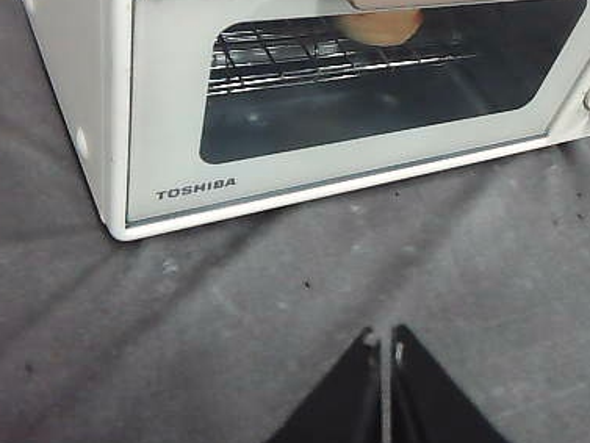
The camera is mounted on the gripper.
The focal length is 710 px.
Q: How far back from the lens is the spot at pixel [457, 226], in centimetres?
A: About 46.1 cm.
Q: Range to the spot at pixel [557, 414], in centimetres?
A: It's roughly 38.5 cm from the lens.
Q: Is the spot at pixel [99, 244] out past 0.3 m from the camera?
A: yes
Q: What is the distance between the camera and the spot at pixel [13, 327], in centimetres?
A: 36.5 cm from the camera.
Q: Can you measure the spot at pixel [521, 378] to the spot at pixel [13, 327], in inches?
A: Looks like 10.4 in.
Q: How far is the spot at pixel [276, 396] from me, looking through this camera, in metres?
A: I'd say 0.364 m.
